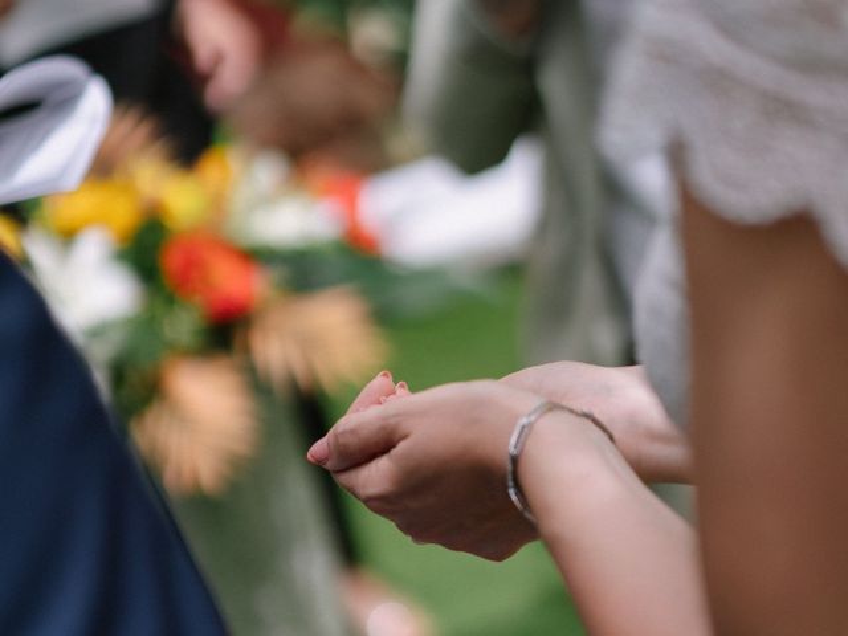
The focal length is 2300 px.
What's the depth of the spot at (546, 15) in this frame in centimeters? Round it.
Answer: 202
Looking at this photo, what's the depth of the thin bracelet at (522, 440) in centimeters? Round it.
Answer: 111
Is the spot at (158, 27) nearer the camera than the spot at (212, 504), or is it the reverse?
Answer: spot at (212, 504)
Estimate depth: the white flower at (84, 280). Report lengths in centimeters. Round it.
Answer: 203
